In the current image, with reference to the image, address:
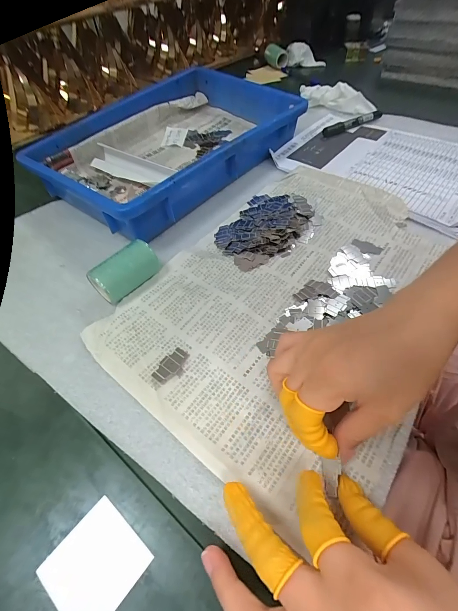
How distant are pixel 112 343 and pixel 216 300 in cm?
10.8

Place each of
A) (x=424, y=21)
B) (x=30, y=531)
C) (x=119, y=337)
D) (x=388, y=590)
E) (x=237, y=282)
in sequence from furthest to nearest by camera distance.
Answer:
(x=424, y=21)
(x=237, y=282)
(x=119, y=337)
(x=30, y=531)
(x=388, y=590)

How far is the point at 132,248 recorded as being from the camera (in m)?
0.301

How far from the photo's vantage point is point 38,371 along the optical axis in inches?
10.13

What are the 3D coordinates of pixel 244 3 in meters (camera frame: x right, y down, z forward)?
(0.048, -0.914, 0.882)

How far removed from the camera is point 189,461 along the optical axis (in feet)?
0.715

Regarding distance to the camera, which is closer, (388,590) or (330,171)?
(388,590)

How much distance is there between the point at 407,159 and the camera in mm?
437

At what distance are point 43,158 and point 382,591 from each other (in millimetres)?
540

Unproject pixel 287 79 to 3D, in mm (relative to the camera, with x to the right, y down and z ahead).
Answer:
(138, -527, 681)

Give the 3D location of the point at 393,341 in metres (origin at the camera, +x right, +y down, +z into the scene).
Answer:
(0.097, 0.021, 0.172)

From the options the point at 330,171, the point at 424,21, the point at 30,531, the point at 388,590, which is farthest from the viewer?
the point at 424,21

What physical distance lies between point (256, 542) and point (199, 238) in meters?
0.301

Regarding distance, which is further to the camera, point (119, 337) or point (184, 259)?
point (184, 259)

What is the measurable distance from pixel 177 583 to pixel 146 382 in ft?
0.440

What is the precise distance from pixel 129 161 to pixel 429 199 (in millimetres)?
424

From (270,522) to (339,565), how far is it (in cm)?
6.9

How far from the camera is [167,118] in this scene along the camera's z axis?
51.5 cm

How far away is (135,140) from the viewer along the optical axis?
49.1 centimetres

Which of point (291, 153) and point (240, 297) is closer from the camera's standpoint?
point (240, 297)

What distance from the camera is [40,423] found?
9.35 inches

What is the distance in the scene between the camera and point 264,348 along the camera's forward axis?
0.885ft

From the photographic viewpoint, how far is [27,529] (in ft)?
0.641
